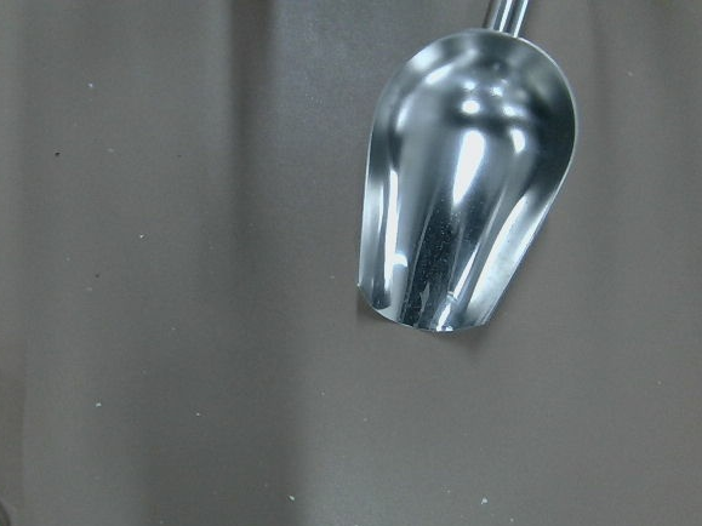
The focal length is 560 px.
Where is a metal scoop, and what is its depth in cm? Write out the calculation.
Position in the image: (467, 181)
Edge pixels: (440, 331), (491, 26)
Apparent size = √((491 - 440)² + (331 - 26)²) = 309 px
True size ≈ 14.9 cm
Distance = focal length · true size / apparent size = 560 · 14.9 / 309 = 27.0 cm
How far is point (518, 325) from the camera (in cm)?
30.5
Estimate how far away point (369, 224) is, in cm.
28.5
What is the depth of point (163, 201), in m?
0.316
